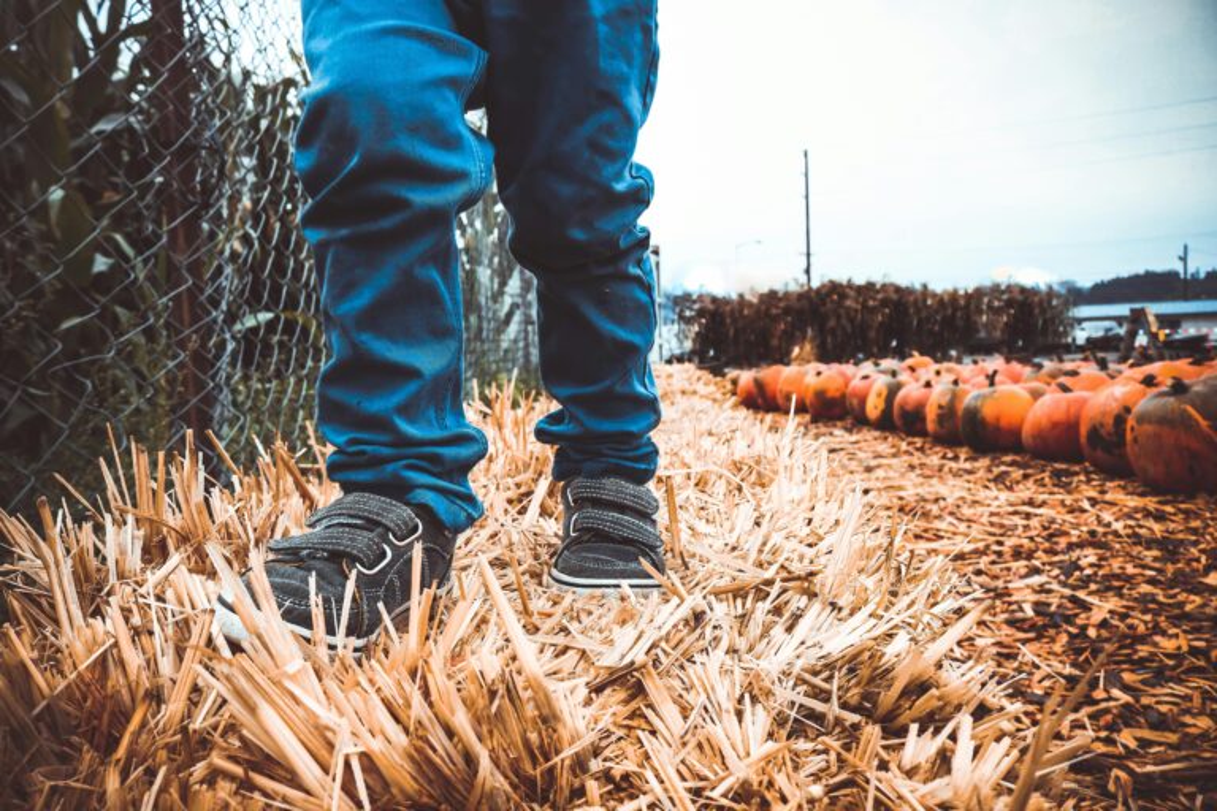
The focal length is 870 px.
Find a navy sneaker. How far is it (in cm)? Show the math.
Position in the image: (346, 556)
Opposite edges: (216, 620), (444, 528)
Size in the image = sqrt((444 - 216)^2 + (620 - 528)^2) = 246 px
True size: about 15.2 cm
Depth = focal length * true size / size in the image = 870 * 15.2 / 246 = 53.8 cm
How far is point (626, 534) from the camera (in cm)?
63.0
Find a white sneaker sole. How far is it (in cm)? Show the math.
Position in the image: (599, 583)
Opposite edges: (549, 582), (661, 586)
Size in the image = sqrt((661 - 549)^2 + (586 - 582)^2) = 112 px
True size: about 7.8 cm
Depth = focal length * true size / size in the image = 870 * 7.8 / 112 = 60.6 cm
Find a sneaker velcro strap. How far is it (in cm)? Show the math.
Position in the image: (335, 544)
Opposite edges: (273, 540), (381, 547)
Size in the image = sqrt((381 - 273)^2 + (547 - 540)^2) = 108 px
True size: about 6.7 cm
Depth = focal length * true size / size in the image = 870 * 6.7 / 108 = 54.0 cm
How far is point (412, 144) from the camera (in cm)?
55.5
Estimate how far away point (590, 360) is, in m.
0.714
